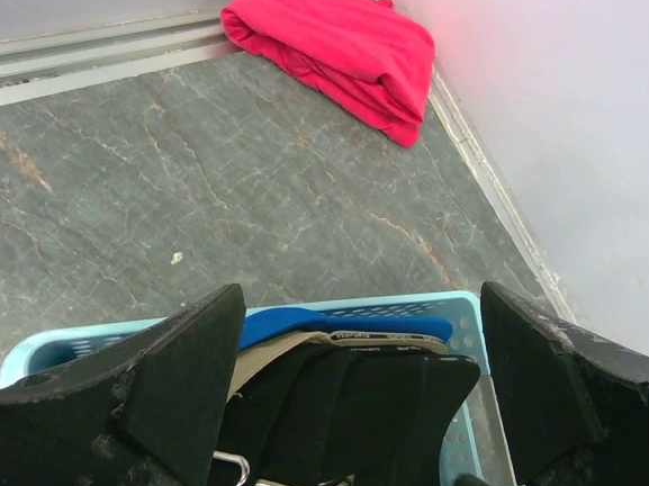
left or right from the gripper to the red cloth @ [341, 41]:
left
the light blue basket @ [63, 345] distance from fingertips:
16.3 centimeters
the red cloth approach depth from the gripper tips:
31.8 centimeters
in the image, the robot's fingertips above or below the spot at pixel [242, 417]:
above
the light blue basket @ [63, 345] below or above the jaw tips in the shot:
below
